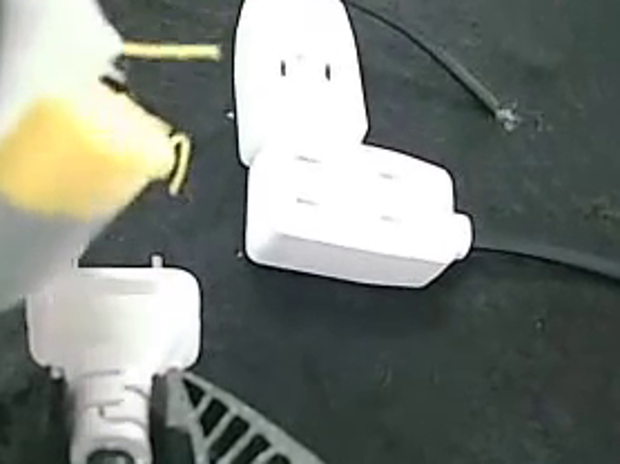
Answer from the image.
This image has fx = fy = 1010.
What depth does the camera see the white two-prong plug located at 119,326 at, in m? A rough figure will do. 0.13m, roughly.
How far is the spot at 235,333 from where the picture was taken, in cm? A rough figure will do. Depth: 24cm.
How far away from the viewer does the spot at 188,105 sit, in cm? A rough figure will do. The camera is 27cm from the spot at 188,105.
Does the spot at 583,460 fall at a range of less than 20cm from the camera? No.
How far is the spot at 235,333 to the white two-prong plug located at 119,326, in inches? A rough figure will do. Around 4in, point to point.
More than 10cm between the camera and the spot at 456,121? Yes.
